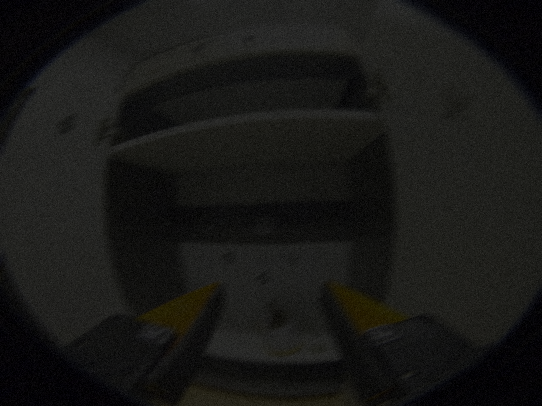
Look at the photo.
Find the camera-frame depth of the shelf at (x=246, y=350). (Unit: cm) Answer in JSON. {"estimate_cm": 27.5}
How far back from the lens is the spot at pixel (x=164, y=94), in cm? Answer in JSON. {"estimate_cm": 31.3}
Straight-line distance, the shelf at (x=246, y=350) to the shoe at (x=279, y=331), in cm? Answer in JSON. {"estimate_cm": 9.9}
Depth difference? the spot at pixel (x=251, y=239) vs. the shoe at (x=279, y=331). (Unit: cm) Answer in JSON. {"estimate_cm": 23.5}
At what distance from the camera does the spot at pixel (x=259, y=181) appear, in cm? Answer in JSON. {"estimate_cm": 51.6}
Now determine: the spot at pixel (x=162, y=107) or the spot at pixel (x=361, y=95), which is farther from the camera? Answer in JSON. {"estimate": "spot at pixel (x=162, y=107)"}
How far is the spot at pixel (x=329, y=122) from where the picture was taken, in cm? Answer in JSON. {"estimate_cm": 23.8}
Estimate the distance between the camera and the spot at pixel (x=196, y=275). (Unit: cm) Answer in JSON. {"estimate_cm": 52.5}
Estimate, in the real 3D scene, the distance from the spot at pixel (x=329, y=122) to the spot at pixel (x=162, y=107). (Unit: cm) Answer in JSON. {"estimate_cm": 43.0}
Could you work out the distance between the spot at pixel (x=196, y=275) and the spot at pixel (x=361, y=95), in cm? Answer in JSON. {"estimate_cm": 67.9}
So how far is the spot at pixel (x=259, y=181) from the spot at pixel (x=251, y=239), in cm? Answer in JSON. {"estimate_cm": 17.9}
